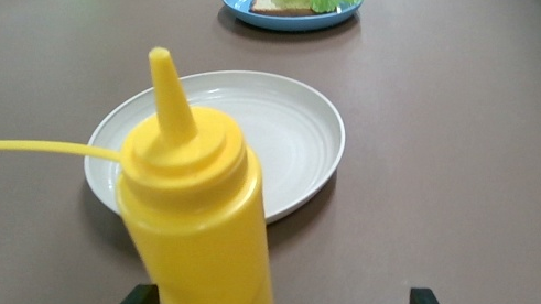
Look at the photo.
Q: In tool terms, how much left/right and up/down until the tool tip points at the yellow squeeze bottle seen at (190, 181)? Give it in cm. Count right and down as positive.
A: (-2.5, -5.3)
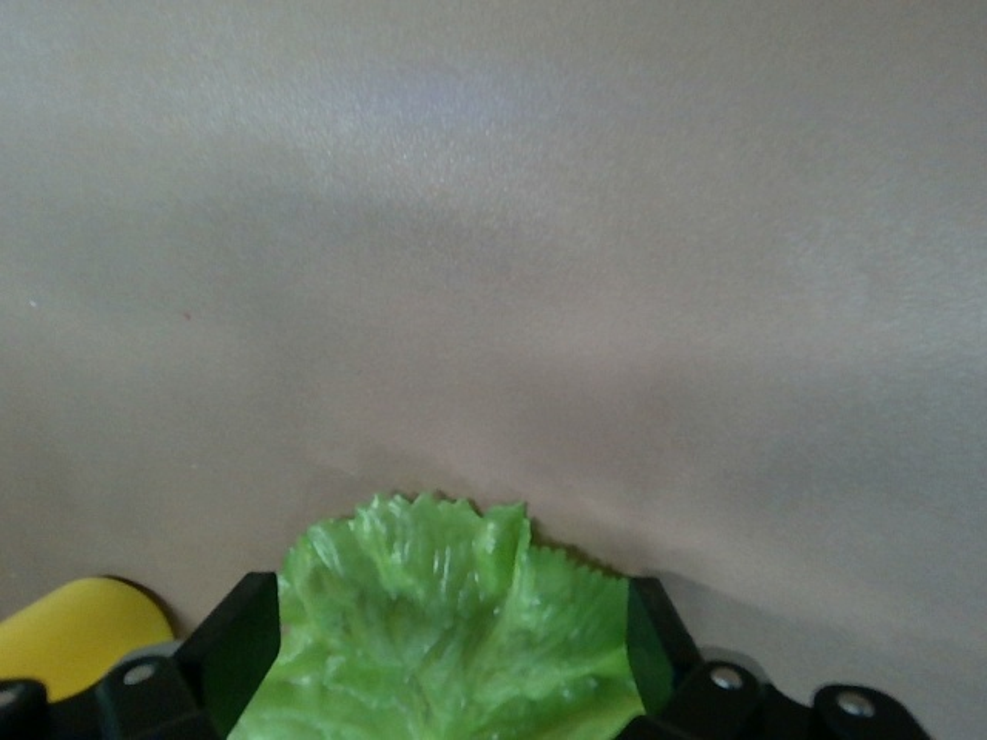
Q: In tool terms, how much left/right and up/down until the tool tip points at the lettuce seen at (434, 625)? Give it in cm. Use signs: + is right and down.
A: (-0.5, 0.3)
